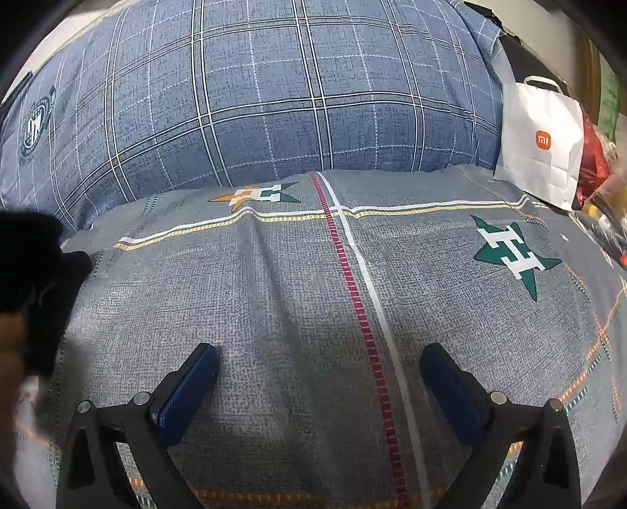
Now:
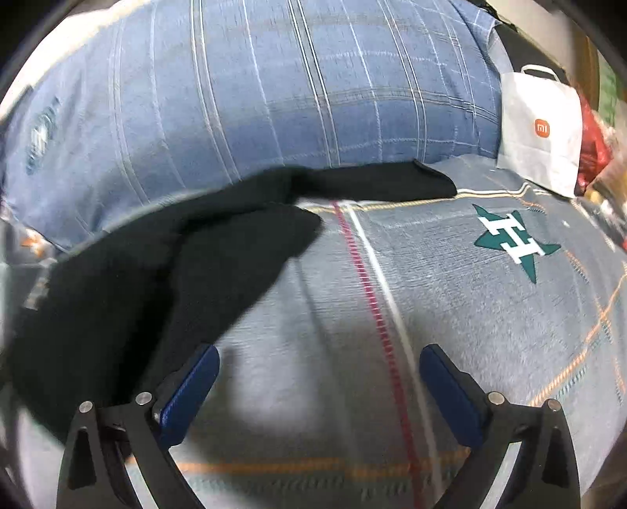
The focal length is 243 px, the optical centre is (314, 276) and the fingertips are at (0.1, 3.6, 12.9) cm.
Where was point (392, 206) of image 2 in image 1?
[387, 214]
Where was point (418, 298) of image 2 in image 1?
[413, 318]
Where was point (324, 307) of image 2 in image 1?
[308, 324]
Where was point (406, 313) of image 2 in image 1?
[399, 335]
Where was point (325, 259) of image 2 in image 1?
[312, 269]
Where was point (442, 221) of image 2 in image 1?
[440, 232]
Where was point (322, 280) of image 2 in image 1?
[306, 292]
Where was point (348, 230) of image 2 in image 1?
[338, 238]
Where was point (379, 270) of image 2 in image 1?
[370, 284]
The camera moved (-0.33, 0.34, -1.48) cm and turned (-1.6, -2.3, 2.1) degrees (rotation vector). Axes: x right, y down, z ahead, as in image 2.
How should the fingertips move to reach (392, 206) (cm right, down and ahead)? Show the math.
Same point in image 1: (387, 214)
Lens distortion: small
Without the rotation = (387, 214) rotated by (1.6, 2.3, -2.1) degrees = (396, 203)
Parallax in x = 396 - 392 = 4 px, too small to triangulate
Estimated depth: about 20.7 cm
Right of the camera: about 7.1 cm
Down from the camera: about -6.4 cm
From the fingertips = (right, down, depth) - fingertips = (7.1, -6.4, 20.7) - (0.1, 3.6, 12.9) = (7.0, -10.0, 7.8) cm
Would the fingertips close on that exact spot? no
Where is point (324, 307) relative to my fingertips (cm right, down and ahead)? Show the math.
Same point in image 1: (308, 324)
Lens distortion: small
Without the rotation = (308, 324) rotated by (1.6, 2.3, -2.1) degrees = (319, 317)
Parallax in y = 317 - 307 = 10 px
Pixels from centre = 317 - 276 = 41 px
Depth = (focal length * move down - pixels from centre * move ahead) / parallax = (243 * 0.34 - 41 * (-1.48)) / 10 = (82.62 - (-60.68)) / 10 = 143.3 / 10 = 14.3 cm
Right of the camera = (x - centre x) * depth / focal length = (324 - 314) * 14.3 / 243 = 0.6 cm
Down from the camera = (y - centre y) * depth / focal length = (307 - 276) * 14.3 / 243 = 1.8 cm
From the fingertips = (right, down, depth) - fingertips = (0.6, 1.8, 14.3) - (0.1, 3.6, 12.9) = (0.5, -1.8, 1.4) cm
Would the fingertips close on that exact spot? no
